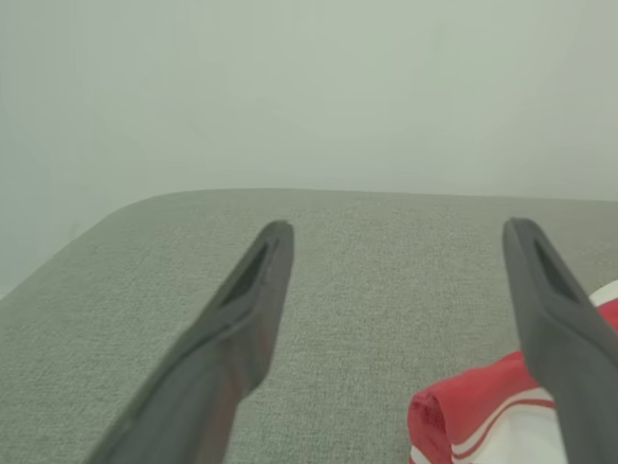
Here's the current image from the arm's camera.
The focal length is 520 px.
**Tell which is farther away: the spot at (364,252) or the spot at (331,463).**
The spot at (364,252)

**Where along the depth axis is the spot at (277,395), counting from the camera?**
281 mm

**Camera distance of the spot at (544,24)?**
558 mm

**Give me the range from the camera to the spot at (346,397).**
273 mm

